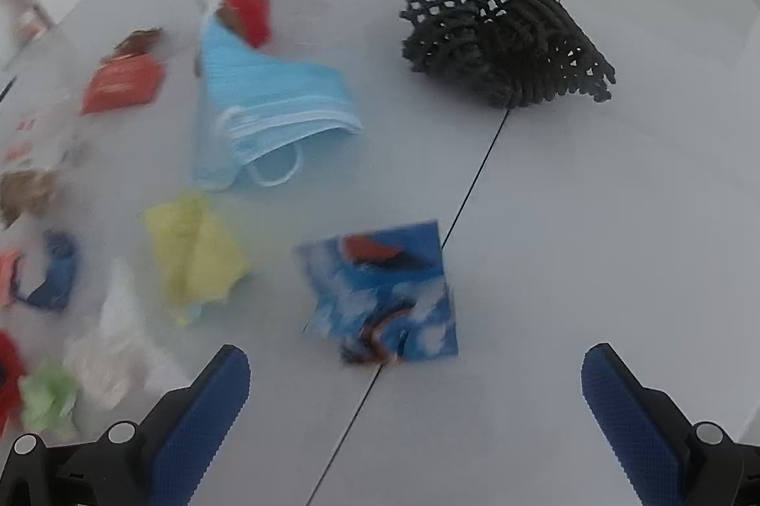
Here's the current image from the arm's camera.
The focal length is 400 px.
Query: If this photo were flipped top-to-bottom, would the face mask at pixel column 265, row 100 appear to the left or right of the blue printed wrapper at pixel column 384, row 296?
[A] right
[B] left
Result: [B]
Query: Someone named the side of the blue printed wrapper at pixel column 384, row 296 that the face mask at pixel column 265, row 100 is on and got it wrong. Which side did they name, right or left?
[A] right
[B] left
Result: [A]
